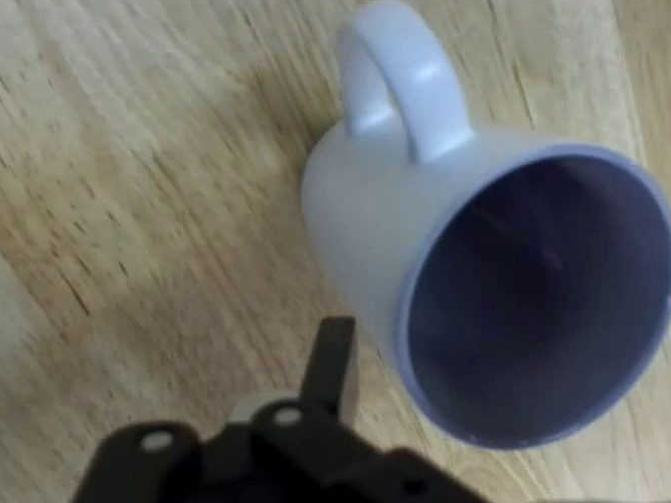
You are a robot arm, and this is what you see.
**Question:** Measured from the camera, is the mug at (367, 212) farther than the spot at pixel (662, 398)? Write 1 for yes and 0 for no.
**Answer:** 0

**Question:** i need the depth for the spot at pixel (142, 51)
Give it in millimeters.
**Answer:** 260 millimeters

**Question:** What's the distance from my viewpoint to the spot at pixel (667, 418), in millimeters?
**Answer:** 402 millimeters

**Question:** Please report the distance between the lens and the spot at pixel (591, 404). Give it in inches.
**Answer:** 8.3 inches

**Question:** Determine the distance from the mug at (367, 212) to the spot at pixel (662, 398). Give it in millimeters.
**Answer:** 272 millimeters

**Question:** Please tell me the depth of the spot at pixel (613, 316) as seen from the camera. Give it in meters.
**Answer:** 0.218 meters

